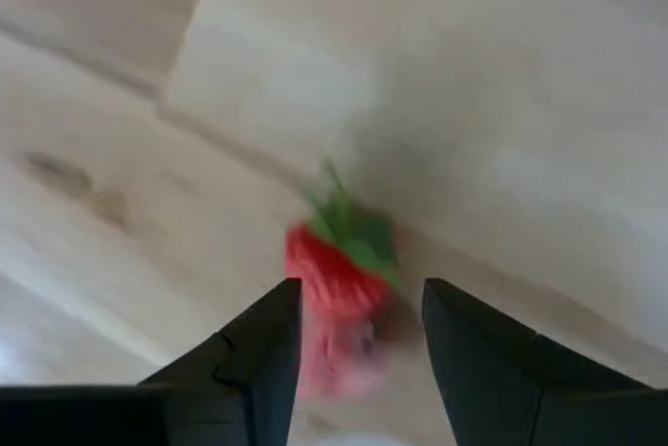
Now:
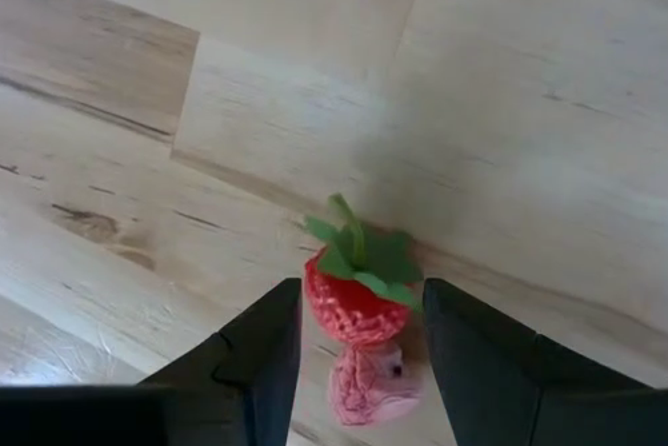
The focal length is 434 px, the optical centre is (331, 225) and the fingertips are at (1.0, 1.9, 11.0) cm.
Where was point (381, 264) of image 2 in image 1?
[363, 239]
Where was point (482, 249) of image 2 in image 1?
[457, 235]
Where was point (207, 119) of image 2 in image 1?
[199, 79]
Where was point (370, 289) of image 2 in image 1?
[350, 262]
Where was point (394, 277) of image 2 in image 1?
[374, 253]
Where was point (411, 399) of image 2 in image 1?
[377, 376]
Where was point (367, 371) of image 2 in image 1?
[337, 344]
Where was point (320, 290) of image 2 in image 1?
[300, 258]
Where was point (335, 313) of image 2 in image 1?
[313, 281]
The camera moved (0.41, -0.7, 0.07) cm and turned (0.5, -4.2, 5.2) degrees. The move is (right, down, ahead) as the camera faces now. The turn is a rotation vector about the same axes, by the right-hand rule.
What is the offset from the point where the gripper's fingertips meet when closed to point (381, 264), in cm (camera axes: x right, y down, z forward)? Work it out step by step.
In image 1: (363, 239)
Lens distortion: small
Corrected for the turn = (363, 239) rotated by (-0.5, 4.2, -5.2) degrees = (397, 238)
Parallax in y = 238 - 264 = -26 px
Pixels from centre = 238 - 225 = 13 px
Depth = (focal length * move down - pixels from centre * move ahead) / parallax = (434 * (-0.7) - 13 * 0.07) / (-26) = (-303.8 - 0.91) / (-26) = -304.71 / (-26) = 11.7 cm
Right of the camera = (x - centre x) * depth / focal length = (381 - 331) * 11.7 / 434 = 1.3 cm
Down from the camera = (y - centre y) * depth / focal length = (264 - 225) * 11.7 / 434 = 1.1 cm
From the fingertips = (right, down, depth) - fingertips = (1.3, 1.1, 11.7) - (1.0, 1.9, 11.0) = (0.3, -0.8, 0.7) cm
Would closing now pinch that exact spot? maybe
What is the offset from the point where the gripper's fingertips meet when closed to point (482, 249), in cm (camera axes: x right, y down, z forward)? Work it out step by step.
In image 1: (457, 235)
Lens distortion: small
Corrected for the turn = (457, 235) rotated by (-0.5, 4.2, -5.2) degrees = (493, 226)
Parallax in y = 226 - 249 = -23 px
Pixels from centre = 226 - 225 = 1 px
Depth = (focal length * move down - pixels from centre * move ahead) / parallax = (434 * (-0.7) - 1 * 0.07) / (-23) = (-303.8 - 0.07) / (-23) = -303.87 / (-23) = 13.2 cm
Right of the camera = (x - centre x) * depth / focal length = (482 - 331) * 13.2 / 434 = 4.6 cm
Down from the camera = (y - centre y) * depth / focal length = (249 - 225) * 13.2 / 434 = 0.7 cm
From the fingertips = (right, down, depth) - fingertips = (4.6, 0.7, 13.2) - (1.0, 1.9, 11.0) = (3.6, -1.2, 2.2) cm
Would closing now pinch that exact spot? no
